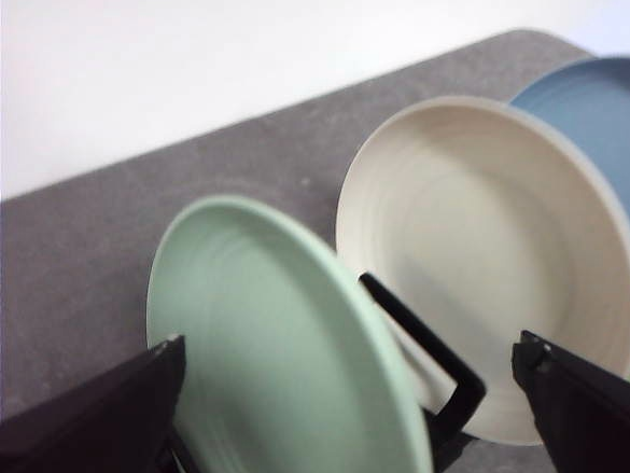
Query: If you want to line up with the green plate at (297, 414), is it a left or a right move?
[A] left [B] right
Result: [A]
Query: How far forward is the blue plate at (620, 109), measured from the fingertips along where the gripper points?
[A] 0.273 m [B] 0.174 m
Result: [A]
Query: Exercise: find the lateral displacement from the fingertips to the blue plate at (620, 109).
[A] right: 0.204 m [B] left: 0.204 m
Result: [A]
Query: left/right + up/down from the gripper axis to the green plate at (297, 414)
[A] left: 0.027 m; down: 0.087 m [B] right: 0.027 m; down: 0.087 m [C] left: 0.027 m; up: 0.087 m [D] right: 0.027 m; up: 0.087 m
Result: [A]
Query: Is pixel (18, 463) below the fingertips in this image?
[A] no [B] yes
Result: [B]
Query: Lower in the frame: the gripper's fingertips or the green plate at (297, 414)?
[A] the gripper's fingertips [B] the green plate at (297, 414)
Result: [B]
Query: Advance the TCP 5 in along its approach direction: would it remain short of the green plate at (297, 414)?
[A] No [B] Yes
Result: [A]
